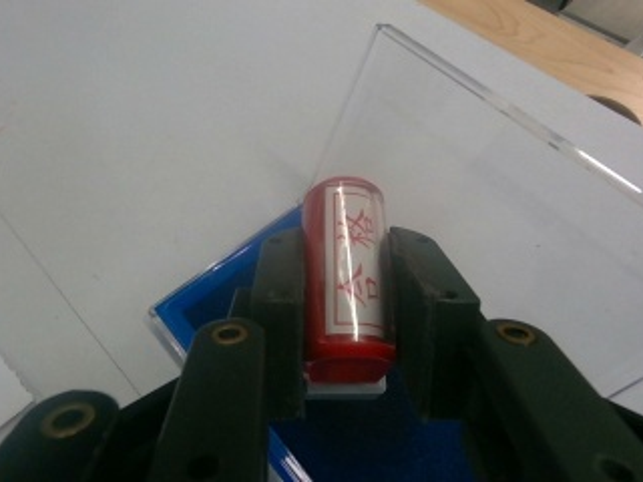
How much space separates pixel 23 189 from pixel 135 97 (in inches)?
3.21

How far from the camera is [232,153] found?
236 mm

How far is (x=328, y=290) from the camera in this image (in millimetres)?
90

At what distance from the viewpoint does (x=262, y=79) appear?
268 mm

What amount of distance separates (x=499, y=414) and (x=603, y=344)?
16.6 centimetres

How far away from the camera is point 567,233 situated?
222 millimetres

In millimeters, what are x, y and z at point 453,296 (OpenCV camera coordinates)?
(23, 9, 76)

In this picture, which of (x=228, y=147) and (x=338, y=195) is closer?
(x=338, y=195)

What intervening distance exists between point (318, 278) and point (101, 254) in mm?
150

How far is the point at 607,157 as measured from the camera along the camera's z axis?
250mm

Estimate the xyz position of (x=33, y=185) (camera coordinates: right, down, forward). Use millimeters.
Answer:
(-149, -29, 219)

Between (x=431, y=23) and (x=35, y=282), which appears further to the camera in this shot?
(x=431, y=23)

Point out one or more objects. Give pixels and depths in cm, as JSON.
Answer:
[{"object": "red stamp", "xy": [344, 274], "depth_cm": 9.1}]

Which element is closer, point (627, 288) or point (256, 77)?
point (627, 288)

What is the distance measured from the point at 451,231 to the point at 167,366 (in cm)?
14.5

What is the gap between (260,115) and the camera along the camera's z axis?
9.92 inches

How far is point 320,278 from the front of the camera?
0.301ft

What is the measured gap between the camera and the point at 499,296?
0.664ft
